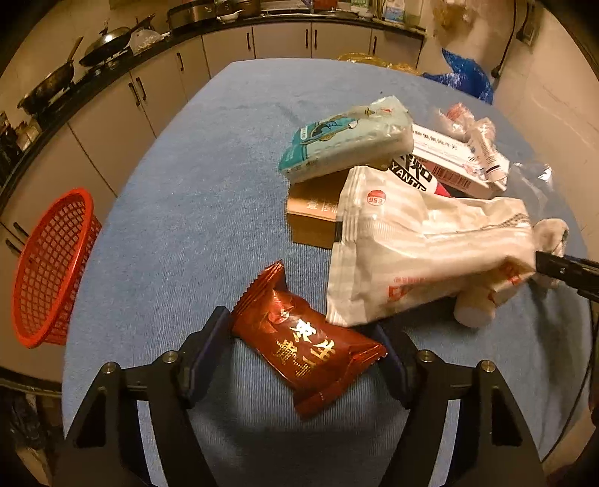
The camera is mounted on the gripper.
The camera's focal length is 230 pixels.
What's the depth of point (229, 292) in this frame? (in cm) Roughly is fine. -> 13 cm
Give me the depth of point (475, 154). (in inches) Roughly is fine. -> 6 in
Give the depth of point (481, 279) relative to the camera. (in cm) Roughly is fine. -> 8 cm
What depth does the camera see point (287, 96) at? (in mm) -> 257 mm
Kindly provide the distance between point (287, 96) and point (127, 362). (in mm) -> 329 mm
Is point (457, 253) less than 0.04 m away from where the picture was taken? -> no
